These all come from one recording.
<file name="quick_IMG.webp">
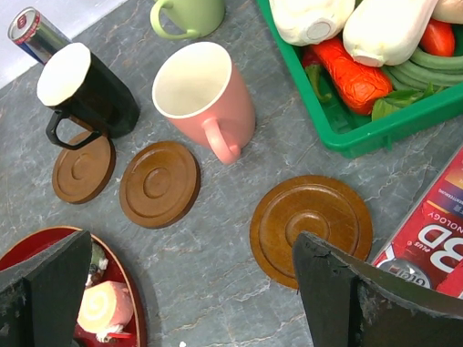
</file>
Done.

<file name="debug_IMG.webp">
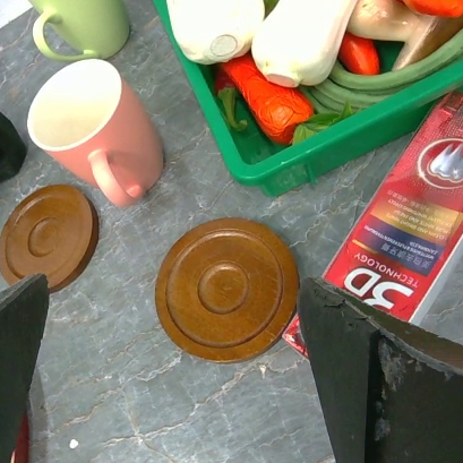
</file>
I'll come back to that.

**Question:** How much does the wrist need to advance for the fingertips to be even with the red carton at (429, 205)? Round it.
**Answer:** 10 cm

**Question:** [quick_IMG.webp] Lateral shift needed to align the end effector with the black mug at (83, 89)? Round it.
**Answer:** Left: 12 cm

